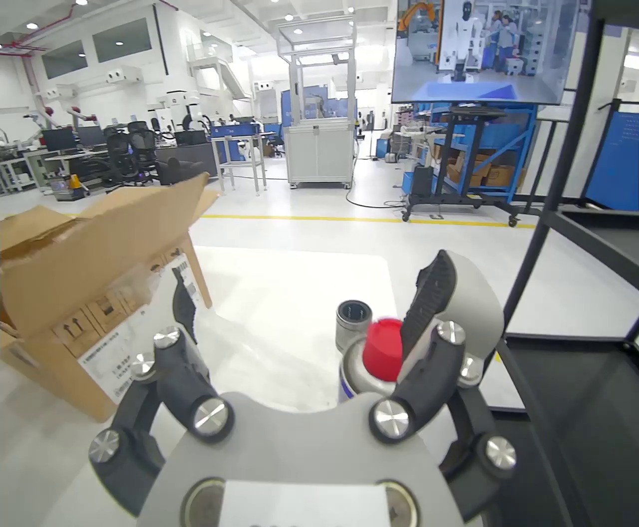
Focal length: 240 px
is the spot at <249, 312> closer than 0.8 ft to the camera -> no
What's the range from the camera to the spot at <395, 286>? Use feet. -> 5.0 ft
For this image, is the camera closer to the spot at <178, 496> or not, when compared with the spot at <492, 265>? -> yes
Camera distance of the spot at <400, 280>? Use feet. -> 5.1 ft
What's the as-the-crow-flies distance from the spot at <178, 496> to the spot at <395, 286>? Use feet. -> 5.2 ft
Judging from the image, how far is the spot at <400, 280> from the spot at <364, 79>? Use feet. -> 18.3 ft
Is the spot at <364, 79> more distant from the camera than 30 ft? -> no
